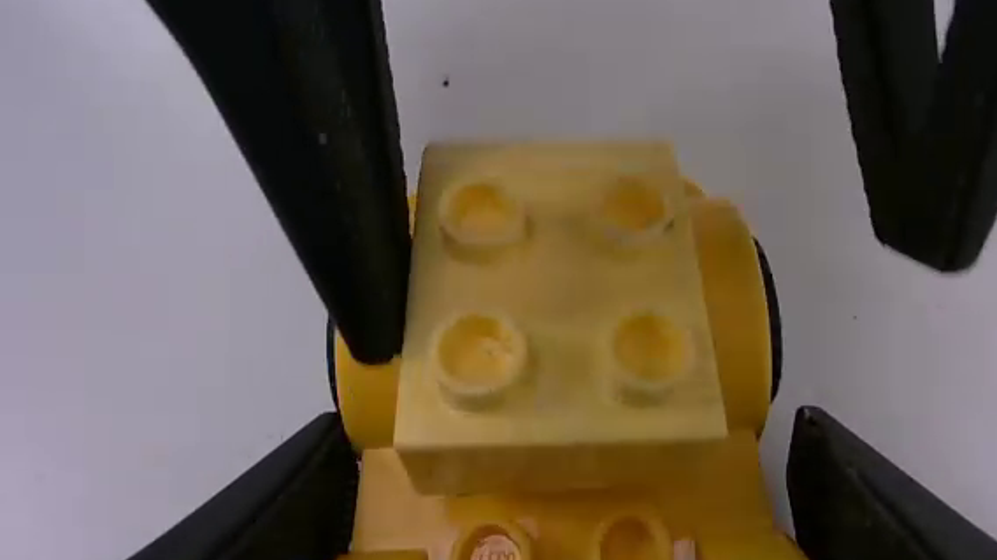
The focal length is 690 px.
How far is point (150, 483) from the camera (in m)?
0.107
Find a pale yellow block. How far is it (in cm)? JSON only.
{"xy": [564, 241], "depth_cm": 8.0}
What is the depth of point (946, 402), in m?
0.108
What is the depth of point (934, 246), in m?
0.076
